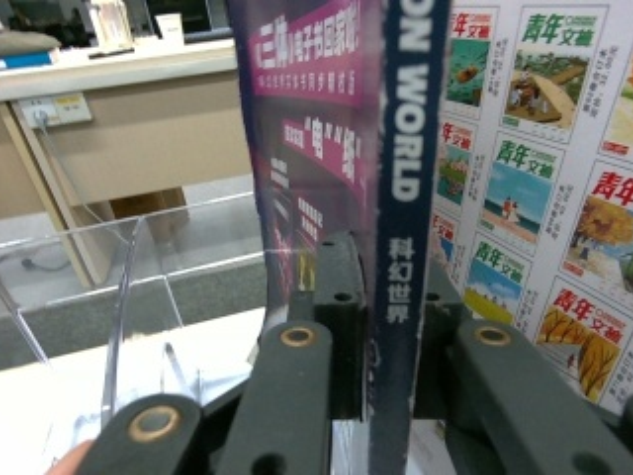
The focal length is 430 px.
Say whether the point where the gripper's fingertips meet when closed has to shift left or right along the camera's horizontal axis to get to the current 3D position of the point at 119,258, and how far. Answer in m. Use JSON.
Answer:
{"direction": "left", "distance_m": 0.120}

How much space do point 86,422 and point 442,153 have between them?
269 mm

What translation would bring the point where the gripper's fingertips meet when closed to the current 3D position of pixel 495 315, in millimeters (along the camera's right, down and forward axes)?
(51, 21, 39)

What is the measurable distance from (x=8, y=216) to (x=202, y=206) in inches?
58.18

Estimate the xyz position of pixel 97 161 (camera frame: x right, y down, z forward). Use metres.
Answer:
(-0.685, -0.239, 1.370)

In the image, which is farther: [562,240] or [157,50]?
[157,50]

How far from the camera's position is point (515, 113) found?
0.425ft

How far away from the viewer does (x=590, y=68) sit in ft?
0.35

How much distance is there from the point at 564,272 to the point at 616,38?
0.06 meters

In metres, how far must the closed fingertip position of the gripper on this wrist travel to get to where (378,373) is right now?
0.04

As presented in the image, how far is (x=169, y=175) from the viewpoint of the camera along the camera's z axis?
1.44 metres

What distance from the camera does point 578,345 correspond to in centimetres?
12.3

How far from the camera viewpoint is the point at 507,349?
68mm

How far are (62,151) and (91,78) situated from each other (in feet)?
0.83

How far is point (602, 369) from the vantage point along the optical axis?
0.12 meters

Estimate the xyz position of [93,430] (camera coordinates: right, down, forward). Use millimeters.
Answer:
(-137, 119, 269)

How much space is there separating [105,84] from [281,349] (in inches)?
55.23

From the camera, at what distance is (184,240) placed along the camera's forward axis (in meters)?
0.24

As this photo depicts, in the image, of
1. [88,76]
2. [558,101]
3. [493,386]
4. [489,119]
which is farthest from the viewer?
[88,76]

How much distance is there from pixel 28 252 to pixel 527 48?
0.799 feet

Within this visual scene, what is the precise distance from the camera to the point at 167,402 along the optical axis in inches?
2.44

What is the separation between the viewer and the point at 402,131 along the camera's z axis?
54 millimetres

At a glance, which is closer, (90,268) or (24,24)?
(90,268)

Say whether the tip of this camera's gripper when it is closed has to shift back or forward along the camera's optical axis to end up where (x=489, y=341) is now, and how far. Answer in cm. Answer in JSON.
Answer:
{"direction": "back", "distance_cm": 4.2}

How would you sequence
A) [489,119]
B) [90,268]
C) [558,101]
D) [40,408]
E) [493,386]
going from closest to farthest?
[493,386], [558,101], [489,119], [90,268], [40,408]

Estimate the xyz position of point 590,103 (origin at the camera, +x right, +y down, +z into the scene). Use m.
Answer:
(0.072, -0.035, 0.109)

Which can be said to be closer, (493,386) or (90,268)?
(493,386)
